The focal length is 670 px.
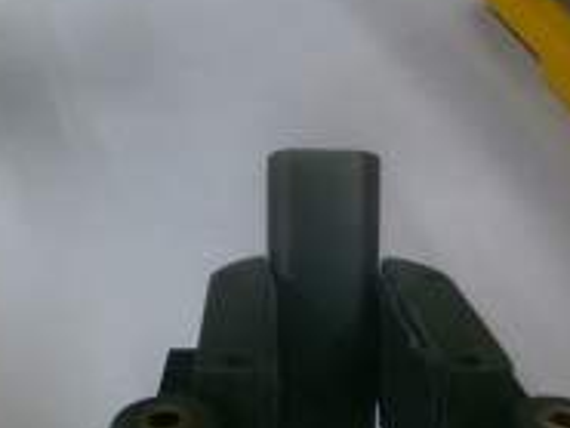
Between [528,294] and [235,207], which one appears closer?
[528,294]

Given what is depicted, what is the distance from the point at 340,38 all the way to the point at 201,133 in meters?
0.10

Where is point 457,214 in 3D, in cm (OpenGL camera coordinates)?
(7.1, 0.0, -28.1)

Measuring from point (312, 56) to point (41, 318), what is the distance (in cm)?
19.2

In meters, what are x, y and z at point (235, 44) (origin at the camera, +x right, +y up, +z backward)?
(-0.027, 0.090, -0.365)

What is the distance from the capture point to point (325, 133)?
0.32m

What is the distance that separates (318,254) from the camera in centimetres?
9.6

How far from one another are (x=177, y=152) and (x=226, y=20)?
10.5 centimetres

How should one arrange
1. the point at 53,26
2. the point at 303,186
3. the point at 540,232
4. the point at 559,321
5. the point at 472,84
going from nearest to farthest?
the point at 303,186
the point at 559,321
the point at 540,232
the point at 472,84
the point at 53,26

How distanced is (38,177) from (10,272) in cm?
5.4

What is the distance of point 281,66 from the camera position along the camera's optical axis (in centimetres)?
35.2

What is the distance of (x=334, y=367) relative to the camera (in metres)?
0.09

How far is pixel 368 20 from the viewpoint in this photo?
375mm

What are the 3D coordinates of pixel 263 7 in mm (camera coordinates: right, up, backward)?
(-13, 115, -387)

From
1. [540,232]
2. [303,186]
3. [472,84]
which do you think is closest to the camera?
[303,186]

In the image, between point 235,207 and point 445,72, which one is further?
point 445,72

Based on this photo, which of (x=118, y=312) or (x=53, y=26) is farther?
(x=53, y=26)

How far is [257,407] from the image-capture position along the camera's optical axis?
0.226 feet

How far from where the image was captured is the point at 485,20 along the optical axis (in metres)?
0.37

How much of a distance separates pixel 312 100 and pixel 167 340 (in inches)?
5.72

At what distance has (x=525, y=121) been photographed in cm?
31.6

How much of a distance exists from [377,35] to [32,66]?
0.18 metres

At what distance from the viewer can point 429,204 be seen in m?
0.28
